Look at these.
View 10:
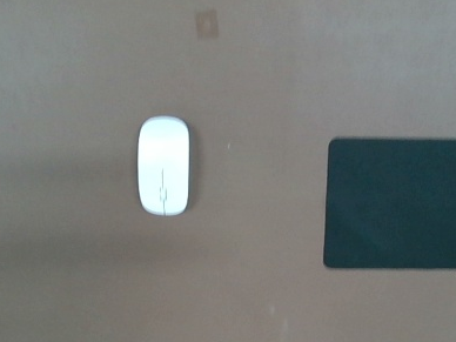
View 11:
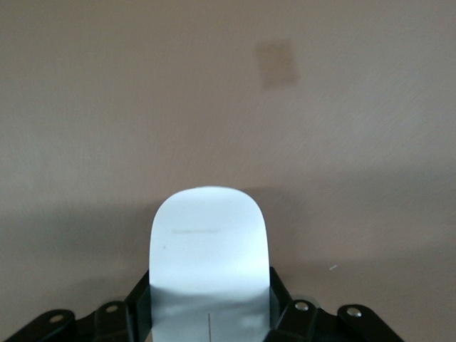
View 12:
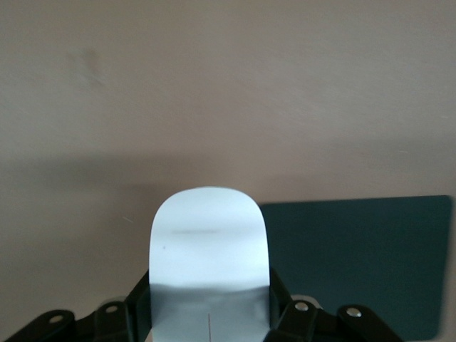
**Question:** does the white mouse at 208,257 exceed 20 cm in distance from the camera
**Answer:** no

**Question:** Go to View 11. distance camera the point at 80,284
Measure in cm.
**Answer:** Maybe 17.0 cm.

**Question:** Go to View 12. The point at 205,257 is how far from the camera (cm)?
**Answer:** I'd estimate 12.9 cm.

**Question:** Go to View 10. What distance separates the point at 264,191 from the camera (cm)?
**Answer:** Its depth is about 53.8 cm.

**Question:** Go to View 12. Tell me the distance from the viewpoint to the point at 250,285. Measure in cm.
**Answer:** I'd estimate 12.9 cm.

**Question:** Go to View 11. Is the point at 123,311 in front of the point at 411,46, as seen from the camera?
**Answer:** yes

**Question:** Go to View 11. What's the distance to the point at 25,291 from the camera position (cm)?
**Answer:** Roughly 17.0 cm from the viewpoint.

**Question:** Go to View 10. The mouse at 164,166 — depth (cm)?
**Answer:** 52.5 cm from the camera.

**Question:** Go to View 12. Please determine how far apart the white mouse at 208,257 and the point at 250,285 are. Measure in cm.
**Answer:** I'd say 2.4 cm.

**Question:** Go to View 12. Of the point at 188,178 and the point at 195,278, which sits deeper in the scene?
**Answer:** It would be the point at 188,178.

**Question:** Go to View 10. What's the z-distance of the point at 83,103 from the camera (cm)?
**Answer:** Looks like 52.7 cm.

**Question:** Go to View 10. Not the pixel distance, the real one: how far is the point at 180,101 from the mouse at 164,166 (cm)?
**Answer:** 7.5 cm

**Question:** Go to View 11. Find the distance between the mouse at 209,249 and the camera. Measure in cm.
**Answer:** Maybe 13.2 cm.

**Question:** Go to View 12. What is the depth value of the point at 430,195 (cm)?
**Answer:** The depth is 26.8 cm.

